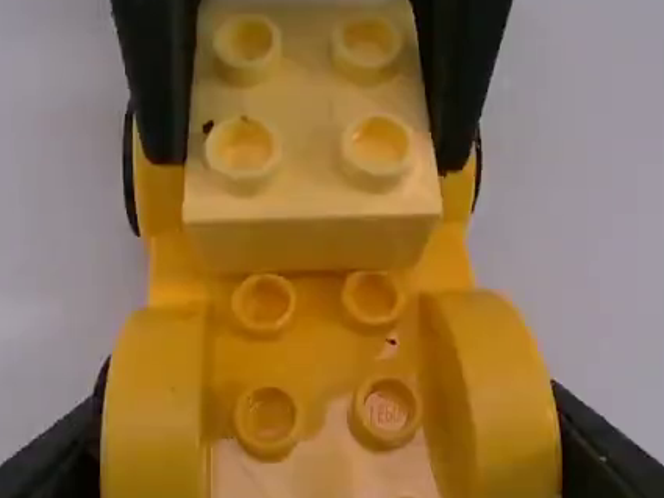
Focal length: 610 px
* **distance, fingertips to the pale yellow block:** 49 mm.
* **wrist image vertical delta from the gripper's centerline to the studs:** 22 mm up.
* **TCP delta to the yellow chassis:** 1 mm to the left, 17 mm up and 5 mm back.
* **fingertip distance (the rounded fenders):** 33 mm.
